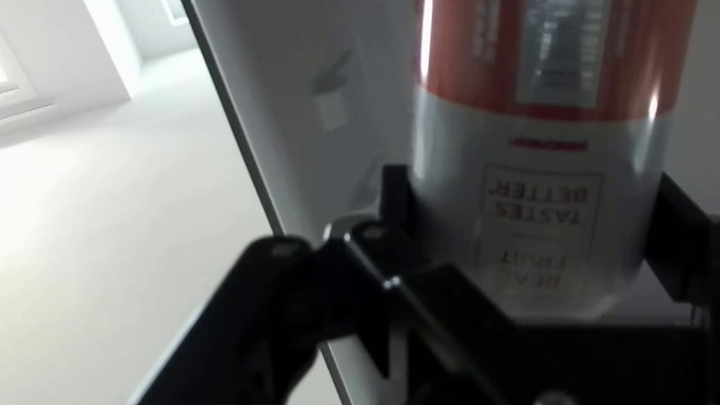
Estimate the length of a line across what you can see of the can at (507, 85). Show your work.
Physical size ≈ 5.8 cm
Endpoints: (416, 82), (677, 91)
Size in the image = √((677 − 416)² + (91 − 82)²) = 261 px
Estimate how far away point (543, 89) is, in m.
0.12
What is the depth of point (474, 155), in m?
0.12
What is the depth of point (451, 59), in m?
0.12
